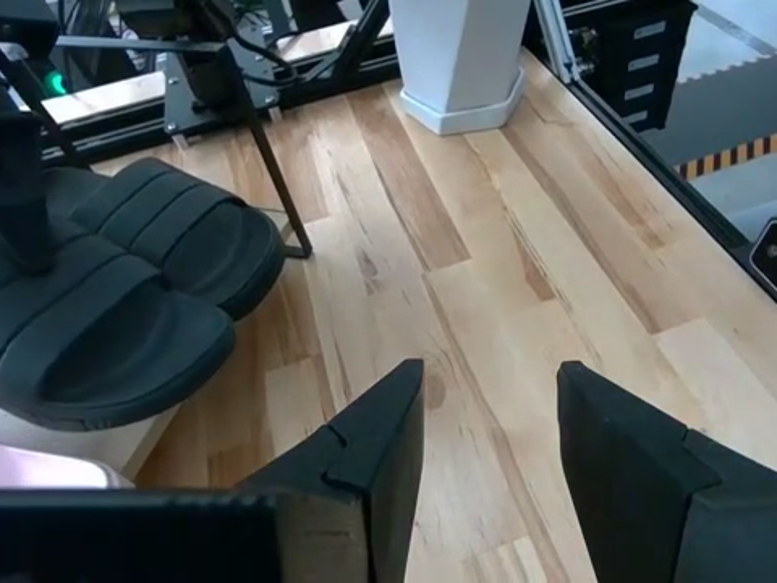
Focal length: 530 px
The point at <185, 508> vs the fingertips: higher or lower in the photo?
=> In the photo, the point at <185, 508> appears lower than the fingertips.
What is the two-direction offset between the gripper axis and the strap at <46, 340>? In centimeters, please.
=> The gripper should go 21.9 cm to the left and 5.8 cm down.
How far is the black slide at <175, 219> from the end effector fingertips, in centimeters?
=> I estimate 31.9 cm.
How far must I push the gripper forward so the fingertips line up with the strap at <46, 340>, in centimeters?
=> Roughly 14.7 cm ahead of the tips.
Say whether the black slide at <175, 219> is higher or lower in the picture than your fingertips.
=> In the picture, the black slide at <175, 219> appears higher than the fingertips.
